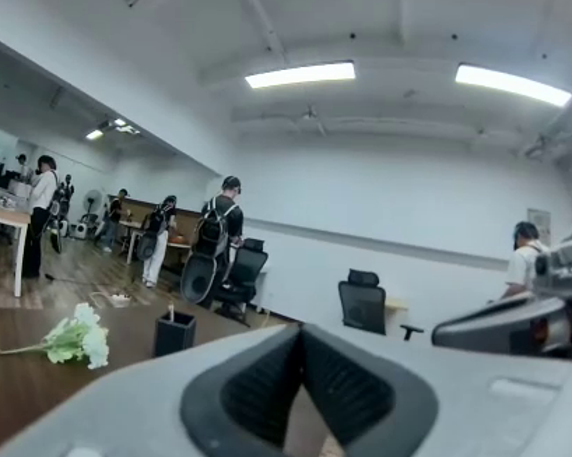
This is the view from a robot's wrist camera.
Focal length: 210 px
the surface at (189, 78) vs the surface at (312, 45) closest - The surface at (312, 45).
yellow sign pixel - No yellow sign in this image.
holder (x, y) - (174, 334)
